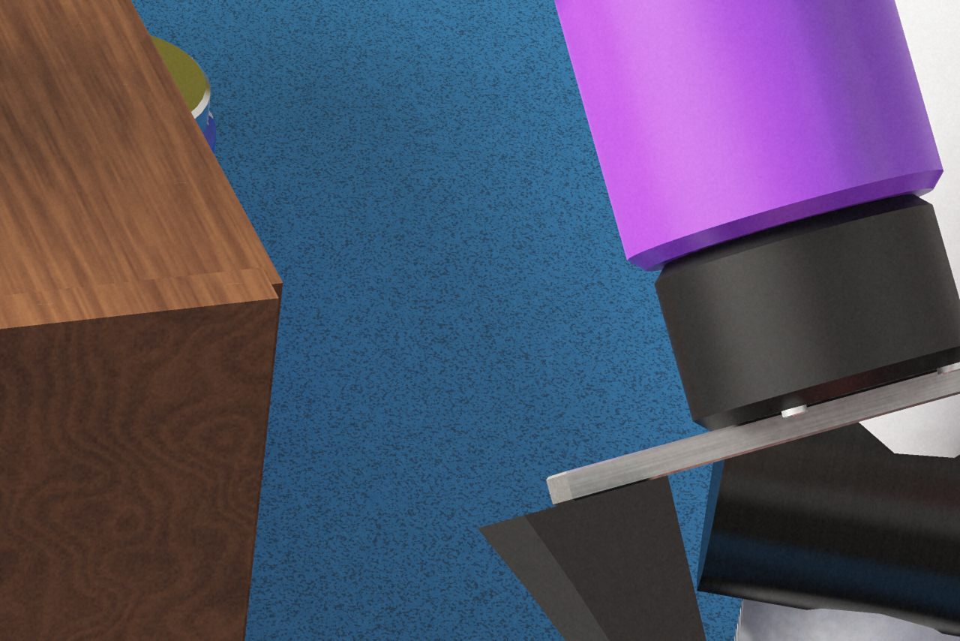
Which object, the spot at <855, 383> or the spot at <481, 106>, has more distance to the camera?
The spot at <481, 106>
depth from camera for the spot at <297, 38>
164.5 cm
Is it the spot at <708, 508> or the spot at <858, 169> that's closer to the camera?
The spot at <858, 169>
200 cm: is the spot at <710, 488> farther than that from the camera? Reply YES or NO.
NO
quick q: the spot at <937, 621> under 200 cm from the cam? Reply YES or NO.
YES
